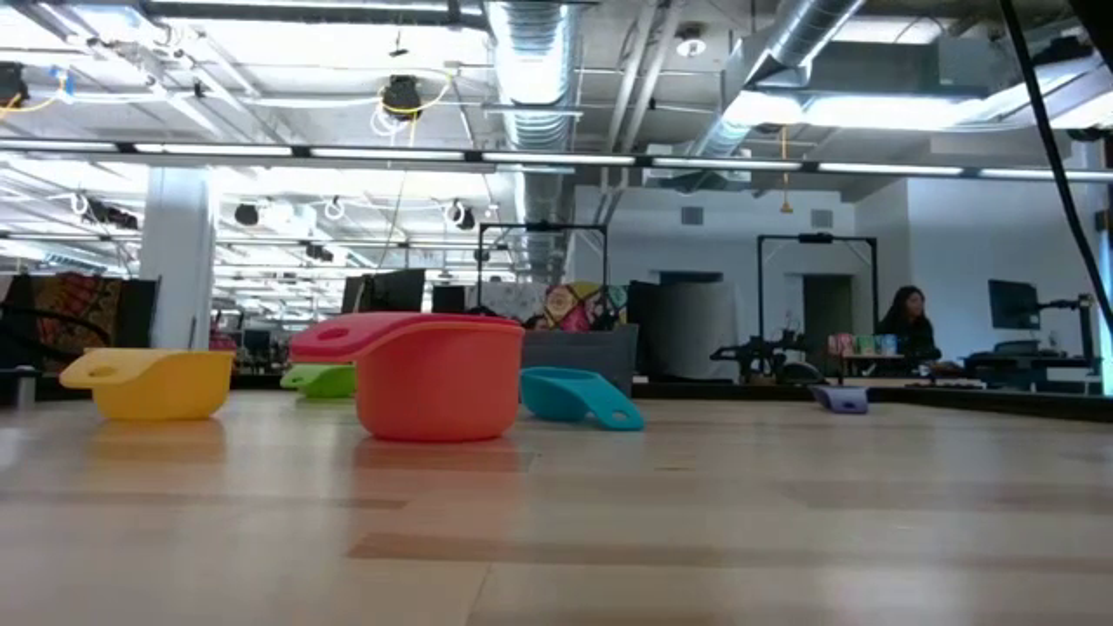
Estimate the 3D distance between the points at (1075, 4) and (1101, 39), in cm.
2.6
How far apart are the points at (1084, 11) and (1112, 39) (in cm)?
2.3
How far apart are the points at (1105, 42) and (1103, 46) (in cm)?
0.2
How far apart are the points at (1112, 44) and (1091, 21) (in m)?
0.02
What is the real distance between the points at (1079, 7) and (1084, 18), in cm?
0.7
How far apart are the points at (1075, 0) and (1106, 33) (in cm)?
2.7
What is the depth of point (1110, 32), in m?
0.33
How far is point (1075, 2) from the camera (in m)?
0.33
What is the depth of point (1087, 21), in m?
0.33
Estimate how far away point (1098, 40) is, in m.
0.33
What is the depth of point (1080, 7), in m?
0.33
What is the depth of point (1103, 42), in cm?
33.2
